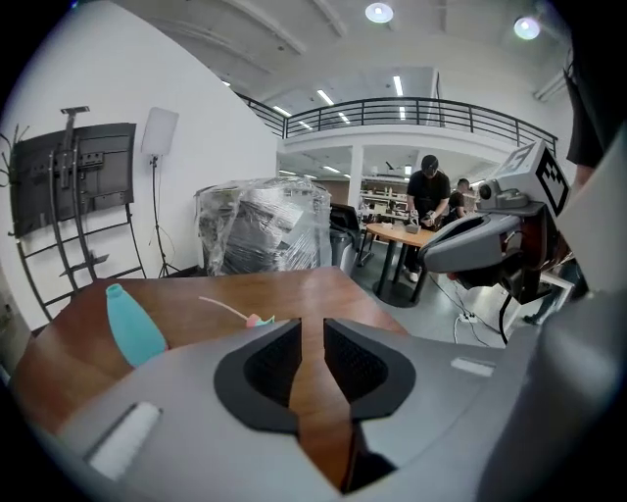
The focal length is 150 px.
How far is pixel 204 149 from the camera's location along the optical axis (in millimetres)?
1211

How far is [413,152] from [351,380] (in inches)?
170.94

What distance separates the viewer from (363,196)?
3.726 meters

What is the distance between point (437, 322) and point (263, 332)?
181.3cm

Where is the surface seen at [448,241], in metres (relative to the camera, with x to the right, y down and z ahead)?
(0.120, -0.005, 0.105)

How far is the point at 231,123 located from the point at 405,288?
3.077 m

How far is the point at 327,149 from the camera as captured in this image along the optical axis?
371.9 cm

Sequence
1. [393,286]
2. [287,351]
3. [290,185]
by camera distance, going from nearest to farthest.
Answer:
[287,351], [290,185], [393,286]

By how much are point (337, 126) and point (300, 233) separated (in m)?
4.474

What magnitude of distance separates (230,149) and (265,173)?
0.699 meters

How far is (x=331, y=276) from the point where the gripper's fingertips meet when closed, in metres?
0.388

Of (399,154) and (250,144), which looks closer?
(250,144)

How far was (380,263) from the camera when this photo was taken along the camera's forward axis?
2.397 metres

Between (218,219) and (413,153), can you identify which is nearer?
(218,219)

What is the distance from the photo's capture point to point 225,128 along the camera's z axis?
135.4cm

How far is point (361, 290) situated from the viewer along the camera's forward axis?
0.418 metres

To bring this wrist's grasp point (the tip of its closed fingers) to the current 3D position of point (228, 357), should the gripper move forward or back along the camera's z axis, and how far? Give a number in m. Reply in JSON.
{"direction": "back", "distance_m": 0.055}

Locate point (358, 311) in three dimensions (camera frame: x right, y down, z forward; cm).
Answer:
(10.7, 15.6, 33.4)

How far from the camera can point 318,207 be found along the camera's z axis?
0.776 metres

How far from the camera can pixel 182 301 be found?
0.290 m

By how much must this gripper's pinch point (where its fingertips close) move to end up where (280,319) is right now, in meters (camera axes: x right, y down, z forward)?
(-0.079, 0.102, 0.188)

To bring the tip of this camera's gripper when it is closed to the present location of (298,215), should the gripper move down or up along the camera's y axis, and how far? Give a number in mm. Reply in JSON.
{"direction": "up", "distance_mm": 189}

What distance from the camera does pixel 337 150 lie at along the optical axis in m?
3.665

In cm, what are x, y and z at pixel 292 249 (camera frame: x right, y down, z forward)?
(-9.5, 1.0, 65.7)

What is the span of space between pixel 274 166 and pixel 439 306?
3.162 m

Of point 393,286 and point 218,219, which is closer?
point 218,219

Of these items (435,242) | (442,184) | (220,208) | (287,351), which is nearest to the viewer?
(287,351)
